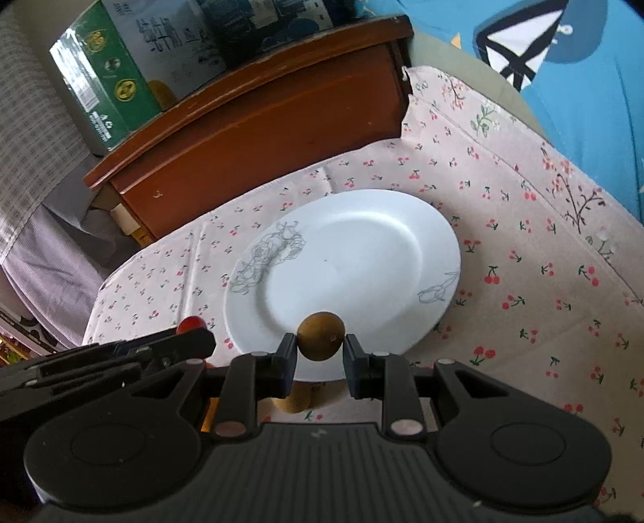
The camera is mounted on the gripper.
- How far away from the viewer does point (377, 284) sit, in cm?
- 23.3 cm
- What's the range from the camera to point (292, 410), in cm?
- 18.4 cm
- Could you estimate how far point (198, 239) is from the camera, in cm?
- 39.2 cm
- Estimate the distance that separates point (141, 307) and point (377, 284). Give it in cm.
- 30.8 cm
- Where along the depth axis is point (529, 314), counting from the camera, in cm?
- 16.7 cm
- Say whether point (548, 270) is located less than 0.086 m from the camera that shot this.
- No
